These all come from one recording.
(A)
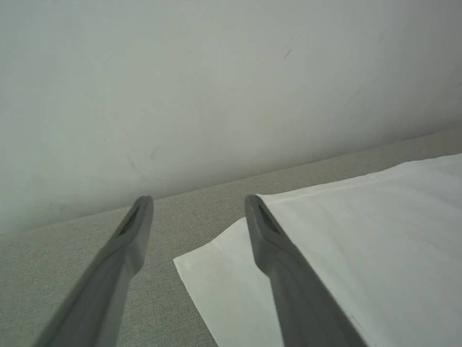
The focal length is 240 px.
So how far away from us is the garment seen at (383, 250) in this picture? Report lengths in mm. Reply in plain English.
270 mm.

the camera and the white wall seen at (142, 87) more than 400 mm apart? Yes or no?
no

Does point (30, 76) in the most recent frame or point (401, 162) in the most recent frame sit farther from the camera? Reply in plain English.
point (401, 162) in the most recent frame

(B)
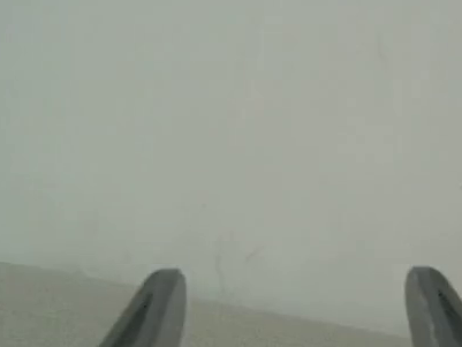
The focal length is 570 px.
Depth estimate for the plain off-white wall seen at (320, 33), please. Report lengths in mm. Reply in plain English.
Roughly 528 mm from the viewpoint.

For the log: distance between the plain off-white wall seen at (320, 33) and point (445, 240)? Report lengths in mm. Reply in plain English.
roughly 246 mm

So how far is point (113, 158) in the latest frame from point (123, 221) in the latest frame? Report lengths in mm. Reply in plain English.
approx 69 mm

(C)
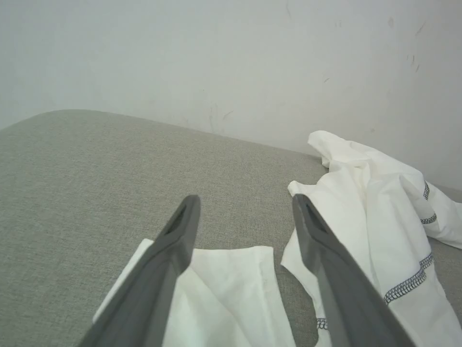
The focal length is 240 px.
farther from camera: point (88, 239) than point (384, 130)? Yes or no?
no

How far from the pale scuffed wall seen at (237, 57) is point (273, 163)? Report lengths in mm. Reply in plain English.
approx 262 mm

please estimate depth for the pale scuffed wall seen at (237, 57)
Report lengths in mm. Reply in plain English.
Close to 490 mm.

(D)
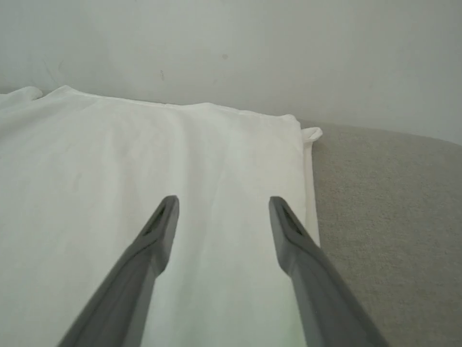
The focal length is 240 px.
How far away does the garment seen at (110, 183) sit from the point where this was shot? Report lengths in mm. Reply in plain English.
It's 206 mm away.

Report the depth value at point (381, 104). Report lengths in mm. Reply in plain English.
446 mm or so.

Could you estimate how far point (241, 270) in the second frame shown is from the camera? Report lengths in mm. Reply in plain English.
About 613 mm.

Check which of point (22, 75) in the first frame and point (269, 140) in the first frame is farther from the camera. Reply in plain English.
It's point (269, 140) in the first frame.

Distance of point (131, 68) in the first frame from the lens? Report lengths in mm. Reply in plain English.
Somewhere near 249 mm.

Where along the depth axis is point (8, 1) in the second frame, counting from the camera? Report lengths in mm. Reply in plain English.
Point (8, 1) in the second frame sits about 564 mm away.

